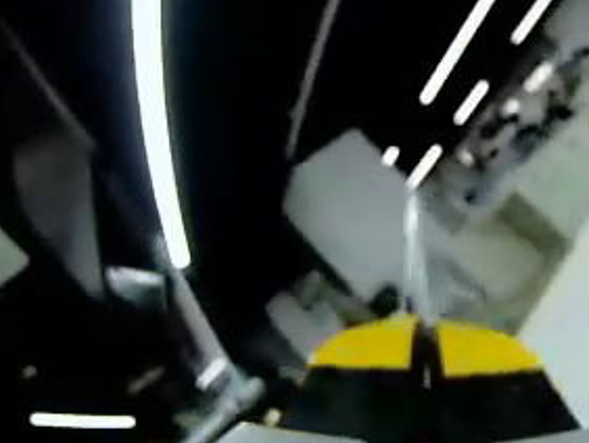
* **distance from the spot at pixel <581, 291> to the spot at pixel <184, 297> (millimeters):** 528
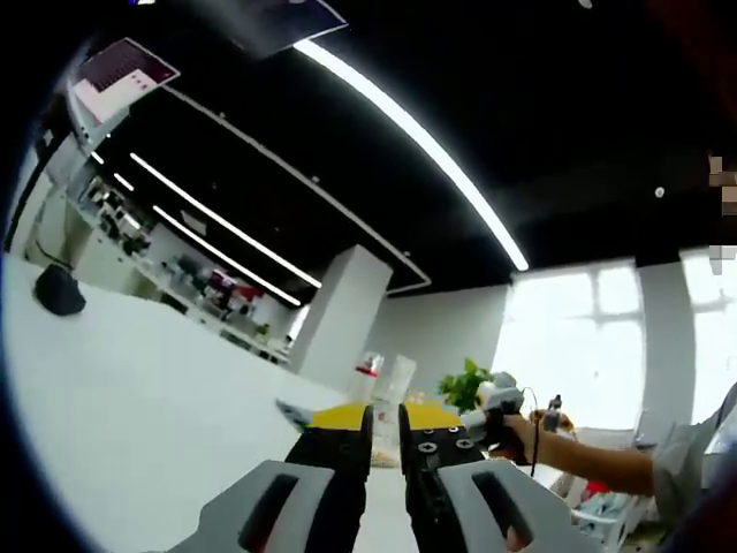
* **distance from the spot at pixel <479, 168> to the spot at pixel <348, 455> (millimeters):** 2359
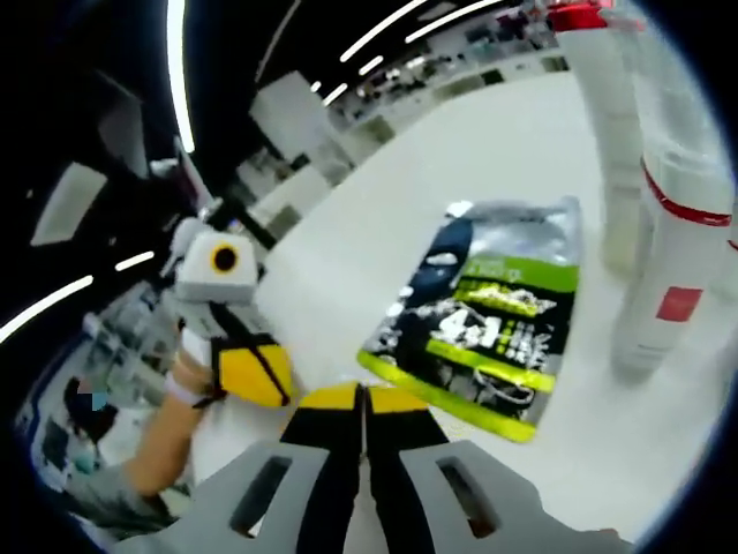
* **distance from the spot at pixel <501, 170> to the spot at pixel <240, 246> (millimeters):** 265
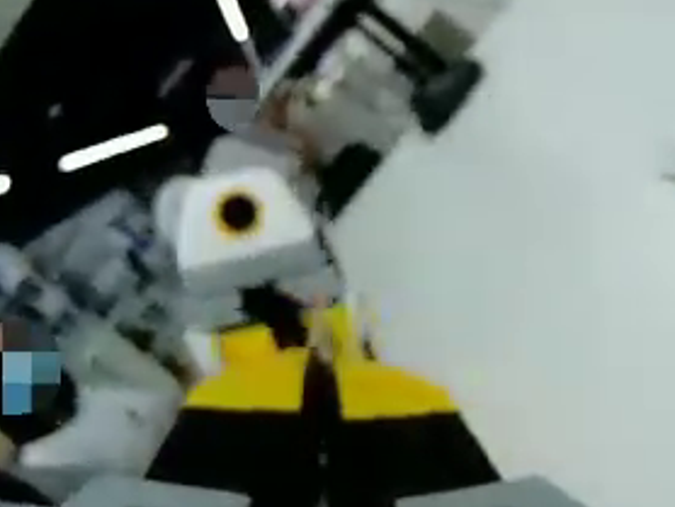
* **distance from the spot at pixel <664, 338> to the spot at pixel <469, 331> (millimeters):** 119
